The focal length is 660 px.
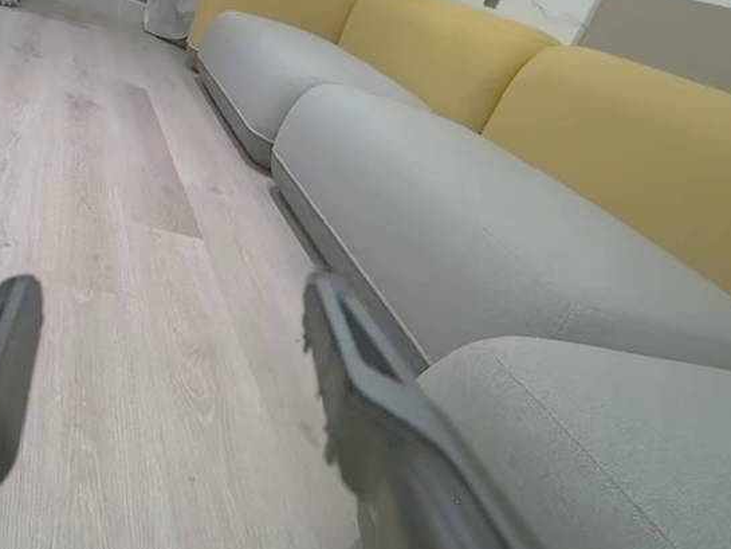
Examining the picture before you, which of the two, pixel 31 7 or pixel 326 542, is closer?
pixel 326 542

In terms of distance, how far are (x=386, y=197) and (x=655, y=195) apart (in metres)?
0.614

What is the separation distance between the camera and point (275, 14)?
9.102 feet

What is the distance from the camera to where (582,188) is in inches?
68.87

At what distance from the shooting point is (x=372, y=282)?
1321 millimetres

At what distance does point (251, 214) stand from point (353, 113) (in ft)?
1.165

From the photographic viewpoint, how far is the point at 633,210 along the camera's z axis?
1.627 metres

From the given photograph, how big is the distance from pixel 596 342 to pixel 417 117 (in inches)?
34.30

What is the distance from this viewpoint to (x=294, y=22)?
9.230ft

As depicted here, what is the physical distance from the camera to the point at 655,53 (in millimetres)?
2006

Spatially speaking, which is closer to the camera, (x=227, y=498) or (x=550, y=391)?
(x=550, y=391)

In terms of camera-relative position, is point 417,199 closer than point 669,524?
No

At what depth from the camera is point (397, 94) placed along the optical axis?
2.063m

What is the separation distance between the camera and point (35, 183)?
4.222 ft

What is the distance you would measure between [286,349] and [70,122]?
0.984 meters

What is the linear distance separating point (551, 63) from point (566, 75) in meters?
0.086

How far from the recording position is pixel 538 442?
0.631 m

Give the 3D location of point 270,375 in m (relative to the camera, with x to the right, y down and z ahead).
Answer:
(-0.157, 0.165, 1.097)

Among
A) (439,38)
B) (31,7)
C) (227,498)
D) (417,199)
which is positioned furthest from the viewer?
(31,7)

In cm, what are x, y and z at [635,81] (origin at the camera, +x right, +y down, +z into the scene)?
(62.6, -46.5, 172.8)

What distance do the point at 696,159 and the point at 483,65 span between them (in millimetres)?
747

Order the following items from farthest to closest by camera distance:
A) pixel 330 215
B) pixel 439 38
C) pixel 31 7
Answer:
1. pixel 31 7
2. pixel 439 38
3. pixel 330 215

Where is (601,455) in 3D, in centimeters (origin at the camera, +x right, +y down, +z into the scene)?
(18.3, 14.4, 60.7)
